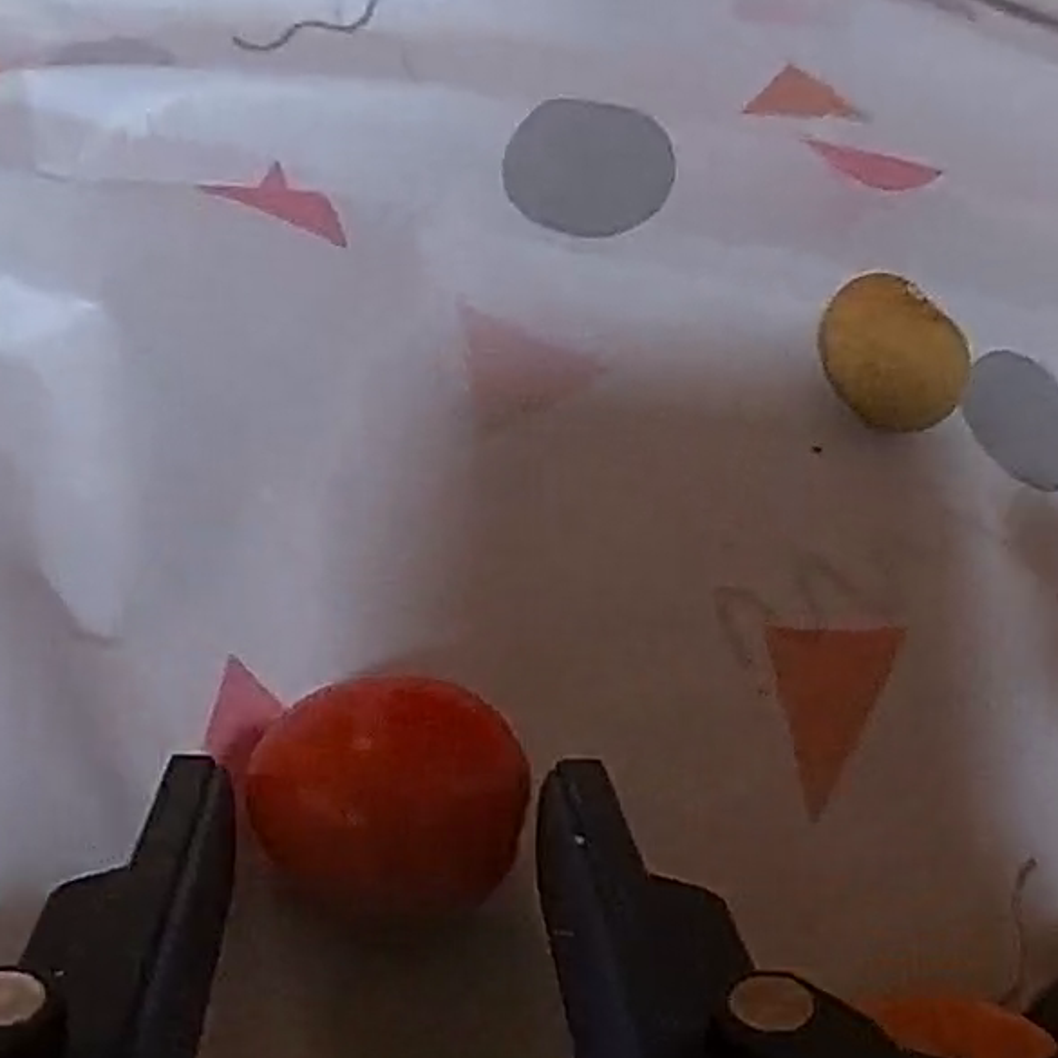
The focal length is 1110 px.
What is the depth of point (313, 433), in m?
0.158
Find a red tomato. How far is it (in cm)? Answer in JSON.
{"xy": [384, 796], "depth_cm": 11.0}
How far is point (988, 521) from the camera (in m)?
0.174
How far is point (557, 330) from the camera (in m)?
0.180
